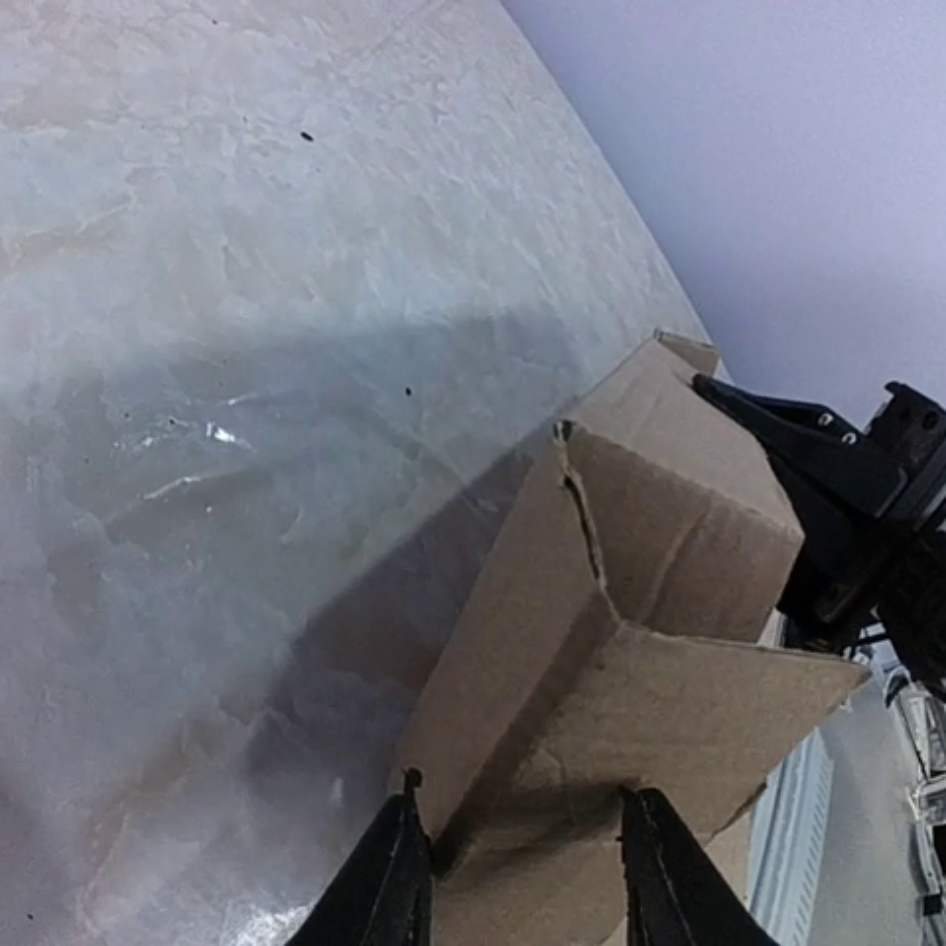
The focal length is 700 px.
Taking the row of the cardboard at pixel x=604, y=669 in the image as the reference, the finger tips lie below it.
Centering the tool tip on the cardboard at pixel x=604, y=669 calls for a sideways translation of 0.010 m right.
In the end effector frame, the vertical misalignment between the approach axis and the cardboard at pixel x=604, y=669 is 0.025 m up.
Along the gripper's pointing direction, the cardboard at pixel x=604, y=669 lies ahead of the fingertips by 0.006 m.
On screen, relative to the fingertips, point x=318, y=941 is lower.
